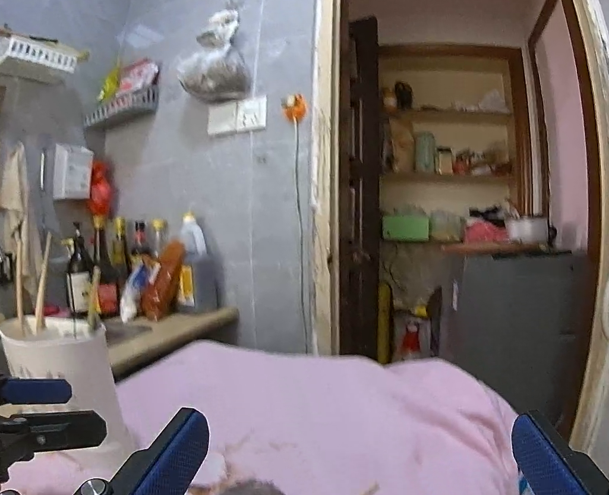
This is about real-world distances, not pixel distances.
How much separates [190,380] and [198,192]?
1.973 ft

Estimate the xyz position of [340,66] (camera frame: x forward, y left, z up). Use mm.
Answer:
(861, -77, 470)

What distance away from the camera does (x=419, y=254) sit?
202.1 cm

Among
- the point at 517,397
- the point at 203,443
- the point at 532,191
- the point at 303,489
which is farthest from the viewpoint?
the point at 532,191

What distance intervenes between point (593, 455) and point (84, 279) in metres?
1.427

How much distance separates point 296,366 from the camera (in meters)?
0.488

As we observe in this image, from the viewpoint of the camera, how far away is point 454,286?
1157 mm

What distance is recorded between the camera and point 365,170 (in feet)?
5.223

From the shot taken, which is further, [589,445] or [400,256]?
[400,256]

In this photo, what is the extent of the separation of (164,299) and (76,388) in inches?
23.23

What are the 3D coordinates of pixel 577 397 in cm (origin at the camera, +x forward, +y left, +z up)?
(70.4, -71.5, -37.6)

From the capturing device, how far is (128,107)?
0.914 m

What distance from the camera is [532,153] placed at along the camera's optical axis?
1.638 m

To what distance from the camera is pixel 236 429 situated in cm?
33.4

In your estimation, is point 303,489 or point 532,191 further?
point 532,191

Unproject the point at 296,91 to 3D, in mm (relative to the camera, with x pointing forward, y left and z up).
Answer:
(850, 30, 387)

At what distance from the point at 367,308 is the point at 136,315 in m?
0.989

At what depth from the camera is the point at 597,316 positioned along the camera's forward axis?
65.5cm

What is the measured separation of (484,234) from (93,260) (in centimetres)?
162.9

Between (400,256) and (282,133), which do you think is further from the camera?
(400,256)

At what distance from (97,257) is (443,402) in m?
0.865

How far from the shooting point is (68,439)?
5.05 inches

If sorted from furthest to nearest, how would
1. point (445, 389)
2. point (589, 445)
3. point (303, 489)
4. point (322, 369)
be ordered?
point (589, 445) → point (322, 369) → point (445, 389) → point (303, 489)
